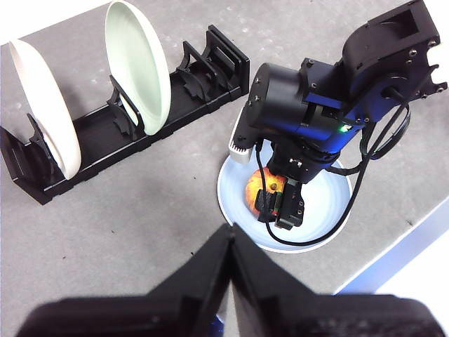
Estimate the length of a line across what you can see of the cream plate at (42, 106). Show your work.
Real size ≈ 17.9 cm
Edges: (17, 40), (76, 173)
Apparent size = √((76 - 17)² + (173 - 40)²) = 145 px
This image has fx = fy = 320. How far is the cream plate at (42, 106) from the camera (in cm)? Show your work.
Depth = focal length · real size / apparent size = 320 · 17.9 / 145 = 39.5 cm
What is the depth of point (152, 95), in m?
0.51
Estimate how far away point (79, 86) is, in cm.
62.6
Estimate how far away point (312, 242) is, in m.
0.43
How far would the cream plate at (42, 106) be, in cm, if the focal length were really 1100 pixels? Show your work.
Depth = focal length · real size / apparent size = 1100 · 17.9 / 145 = 135.8 cm
